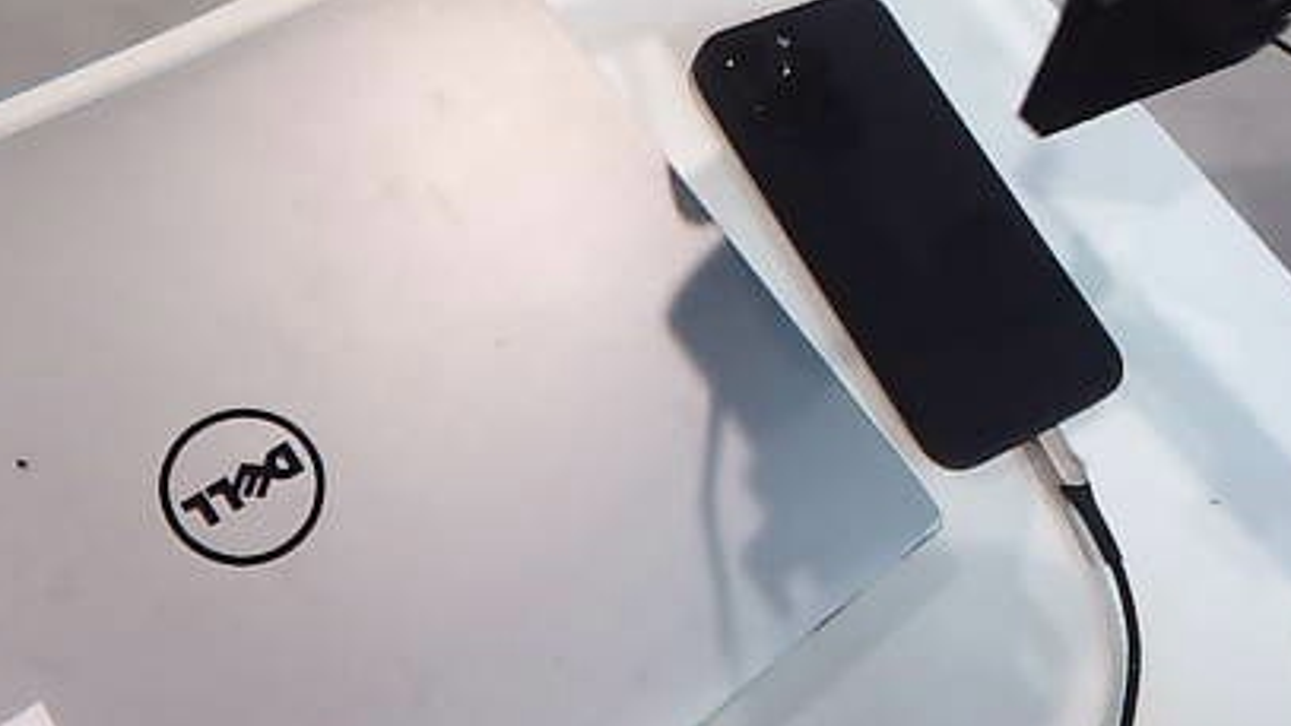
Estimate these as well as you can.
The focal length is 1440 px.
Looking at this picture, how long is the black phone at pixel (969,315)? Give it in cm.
16.0 cm
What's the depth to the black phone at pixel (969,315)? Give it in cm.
45.6 cm
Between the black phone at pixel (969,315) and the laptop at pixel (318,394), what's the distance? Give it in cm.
21.0 cm
